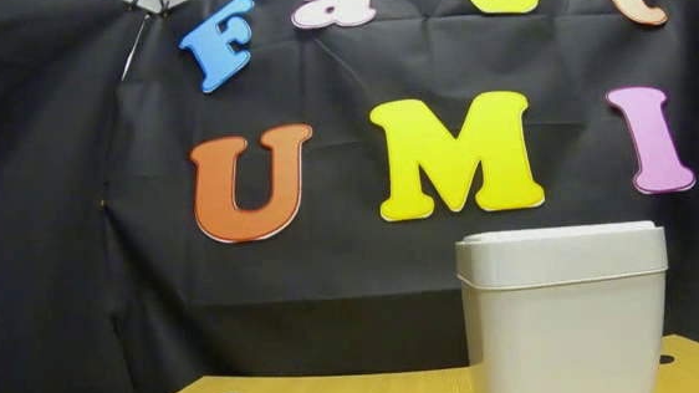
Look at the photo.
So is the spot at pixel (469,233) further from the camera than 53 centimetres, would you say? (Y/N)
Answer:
Y
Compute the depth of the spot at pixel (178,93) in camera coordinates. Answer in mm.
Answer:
983 millimetres
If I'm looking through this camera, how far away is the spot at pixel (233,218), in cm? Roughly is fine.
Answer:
85 centimetres
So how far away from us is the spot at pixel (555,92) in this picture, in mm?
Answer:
791 millimetres
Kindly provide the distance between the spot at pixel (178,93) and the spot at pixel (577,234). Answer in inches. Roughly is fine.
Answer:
40 inches
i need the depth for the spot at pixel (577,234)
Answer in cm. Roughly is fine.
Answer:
28 centimetres
